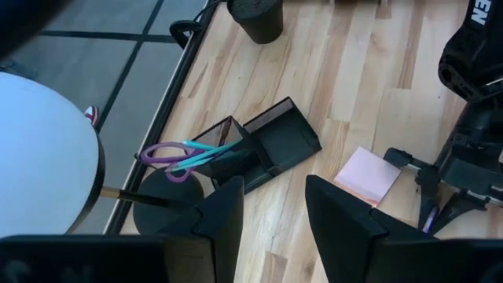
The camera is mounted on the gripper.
Along the approach vector, what's the offset from the TCP to the organizer at pixel [277, 141] in m?
About 0.372 m.
Gripper needs to go left or right to reach the organizer at pixel [277, 141]?
Right.
